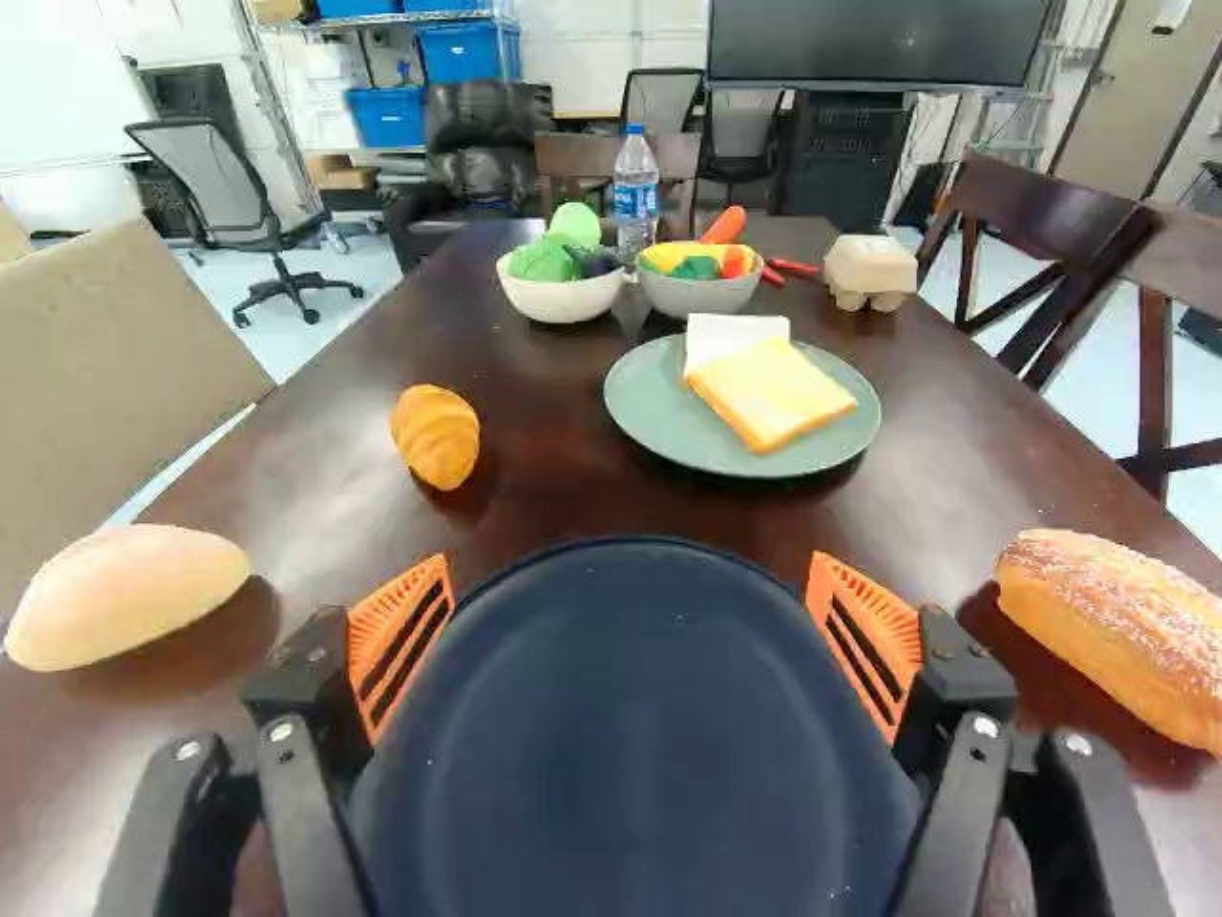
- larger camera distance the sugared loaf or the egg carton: the egg carton
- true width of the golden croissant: 3.2 inches
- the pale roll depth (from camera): 9.3 inches
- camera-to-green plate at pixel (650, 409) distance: 17.0 inches
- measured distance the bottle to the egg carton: 13.2 inches
